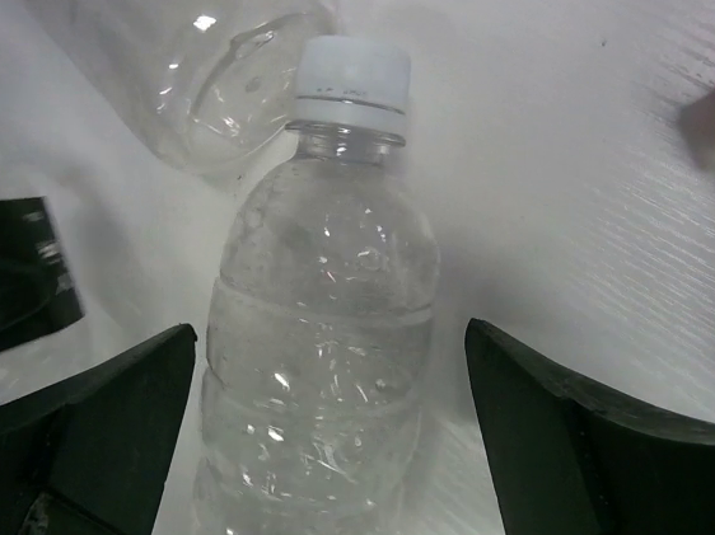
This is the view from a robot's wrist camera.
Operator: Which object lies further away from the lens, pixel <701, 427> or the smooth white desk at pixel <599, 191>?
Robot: smooth white desk at pixel <599, 191>
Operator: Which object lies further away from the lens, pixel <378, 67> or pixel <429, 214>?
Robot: pixel <429, 214>
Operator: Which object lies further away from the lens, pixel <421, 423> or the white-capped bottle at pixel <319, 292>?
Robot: pixel <421, 423>
